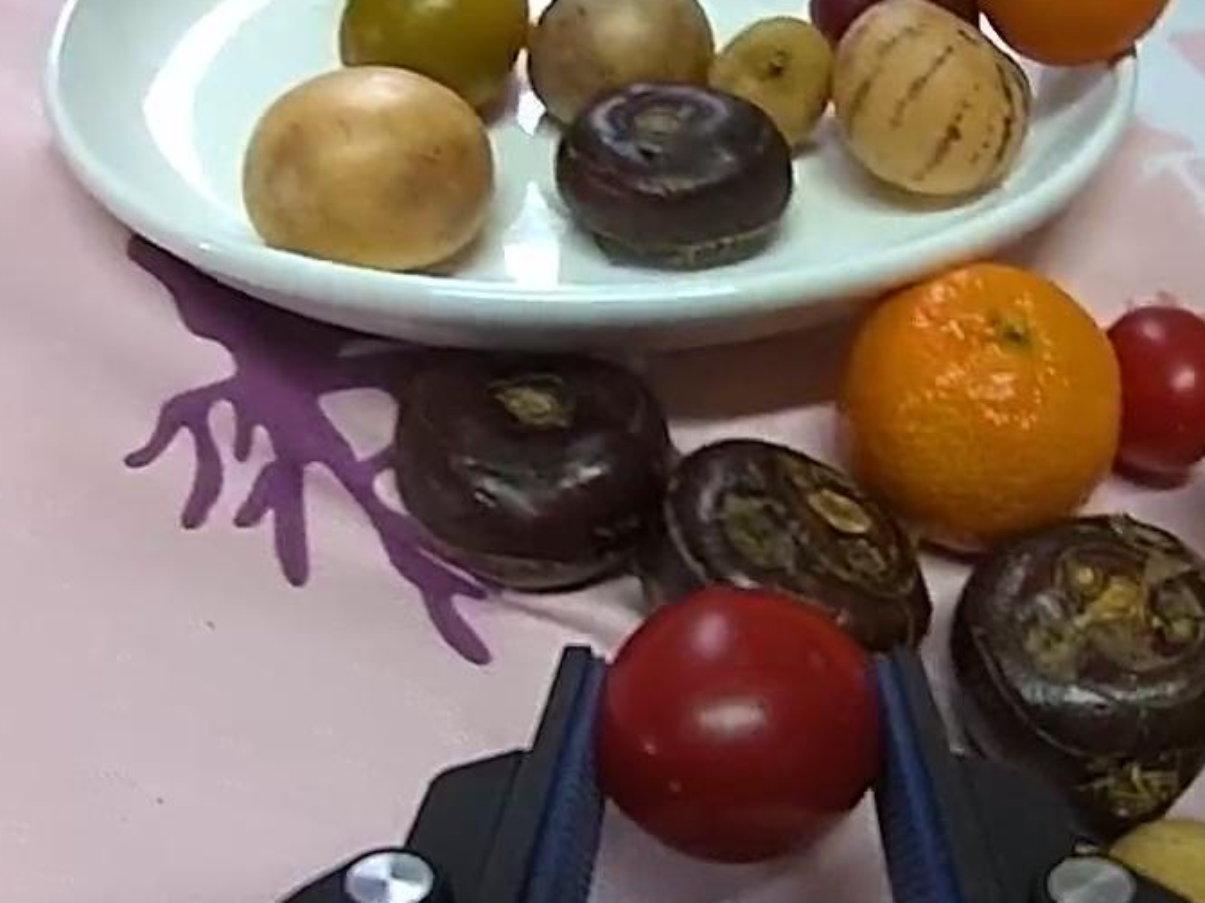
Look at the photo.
To carry the bright orange mandarin at (985,404) over to the round red tomato at (738,749), should the arm head toward the right side of the frame?
Answer:
no
If they were matching objects, which would take up fewer pixels in this wrist-camera shot, the bright orange mandarin at (985,404) or the round red tomato at (738,749)?
Answer:
the bright orange mandarin
In a depth map where nearer surfaces are rendered brighter, which of the bright orange mandarin at (985,404) or the round red tomato at (738,749) would appear brighter?
Answer:
the round red tomato
Which direction, left or right, should a viewer glance to move from the round red tomato at (738,749) over to the bright orange mandarin at (985,404) in this picture?
Answer:
right
